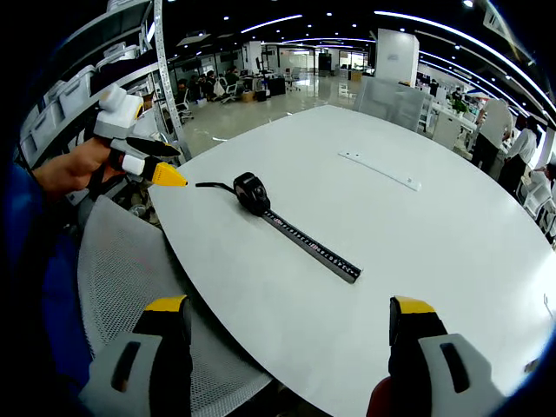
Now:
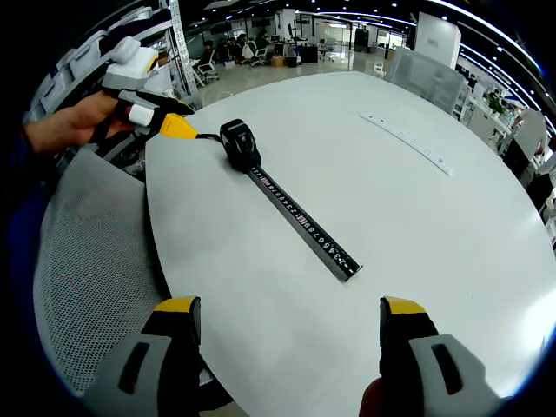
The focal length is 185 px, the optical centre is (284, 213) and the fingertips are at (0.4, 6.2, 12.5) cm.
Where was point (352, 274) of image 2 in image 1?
[357, 277]
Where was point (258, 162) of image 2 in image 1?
[268, 206]
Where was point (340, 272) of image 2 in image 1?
[348, 277]
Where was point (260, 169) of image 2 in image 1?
[271, 212]
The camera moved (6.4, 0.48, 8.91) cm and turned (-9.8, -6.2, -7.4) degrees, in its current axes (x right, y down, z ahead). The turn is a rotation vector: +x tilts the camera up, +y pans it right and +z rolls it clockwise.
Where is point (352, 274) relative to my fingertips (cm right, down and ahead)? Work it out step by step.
Match in image 1: (357, 277)
Lens distortion: too large to triangulate
Estimated depth ~ 19.9 cm
Right of the camera ~ 8.0 cm
Down from the camera ~ 7.3 cm
Offset = (right, down, depth) - fingertips = (8.0, 7.3, 19.9) - (0.4, 6.2, 12.5) = (7.6, 1.1, 7.4) cm
Is that point where the fingertips would close? no
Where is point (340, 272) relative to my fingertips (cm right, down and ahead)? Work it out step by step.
Match in image 1: (348, 277)
Lens distortion: too large to triangulate
Estimated depth ~ 20.6 cm
Right of the camera ~ 6.7 cm
Down from the camera ~ 7.0 cm
Offset = (right, down, depth) - fingertips = (6.7, 7.0, 20.6) - (0.4, 6.2, 12.5) = (6.3, 0.8, 8.1) cm
Is that point where the fingertips would close? no
